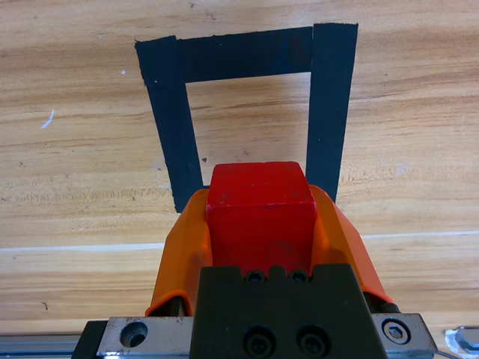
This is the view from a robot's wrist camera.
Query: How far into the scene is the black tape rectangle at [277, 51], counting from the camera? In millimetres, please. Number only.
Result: 138
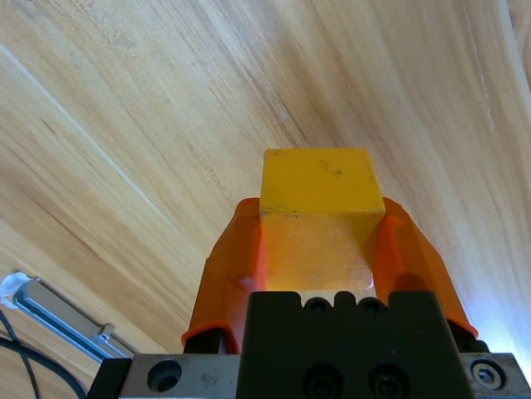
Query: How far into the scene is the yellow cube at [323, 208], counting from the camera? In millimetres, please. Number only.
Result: 121
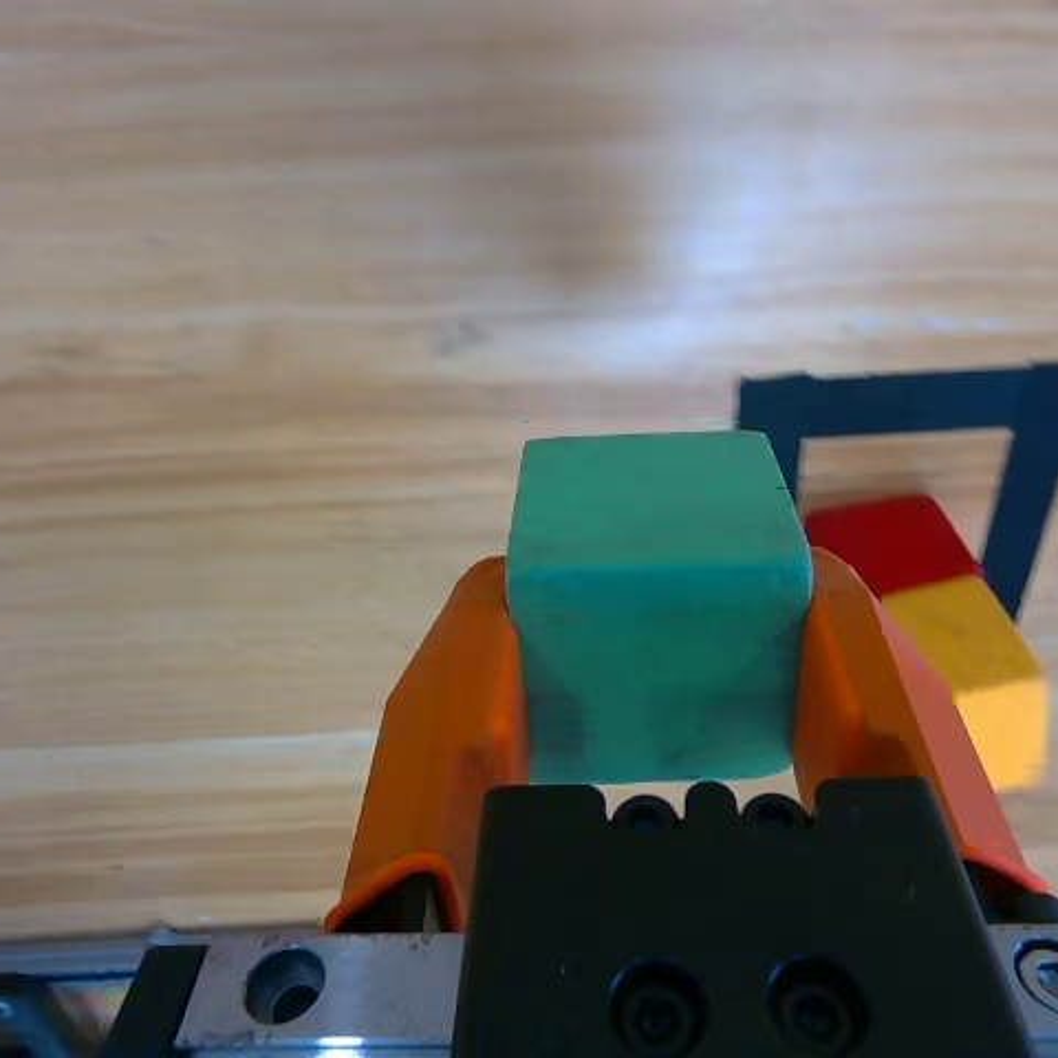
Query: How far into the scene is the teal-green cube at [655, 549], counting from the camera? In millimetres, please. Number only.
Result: 117
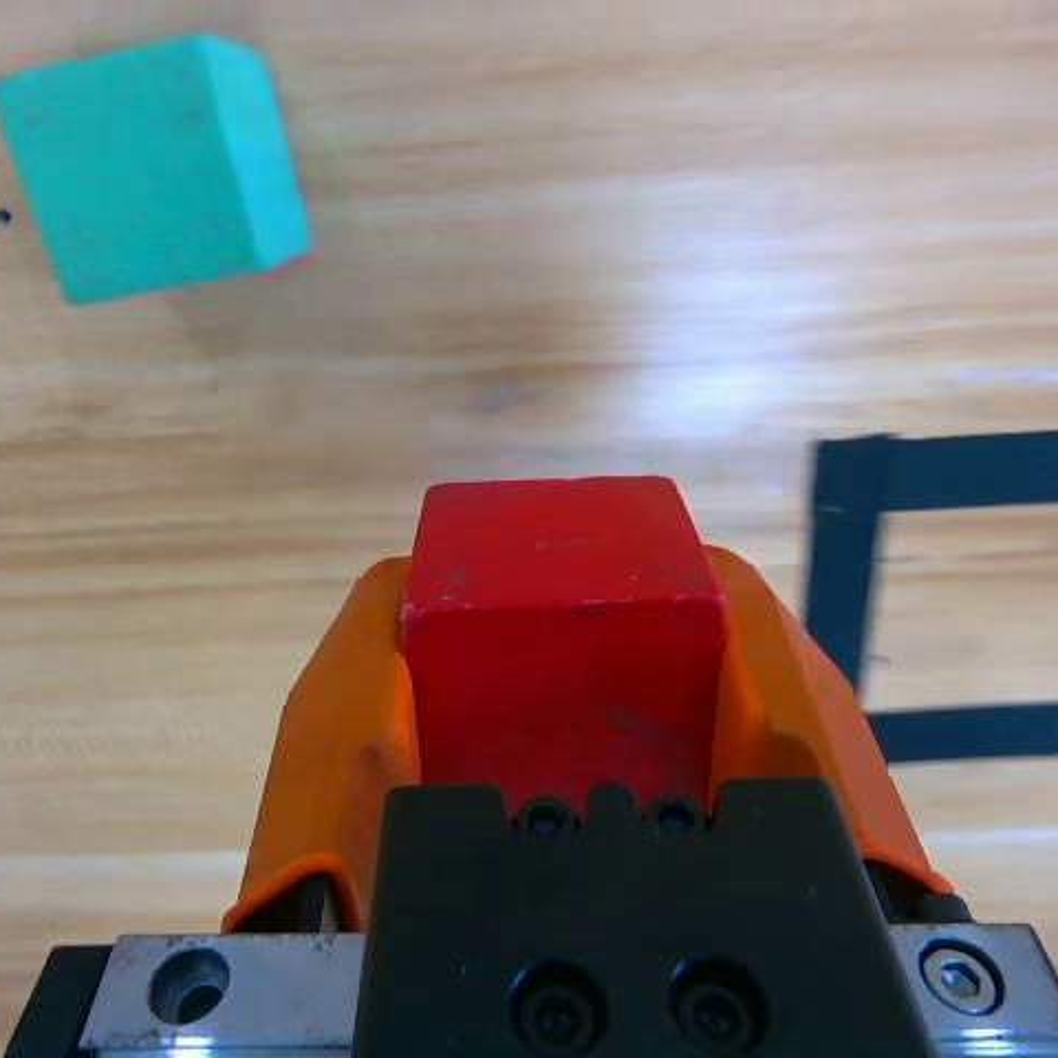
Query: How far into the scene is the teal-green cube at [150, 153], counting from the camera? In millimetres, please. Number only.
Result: 153
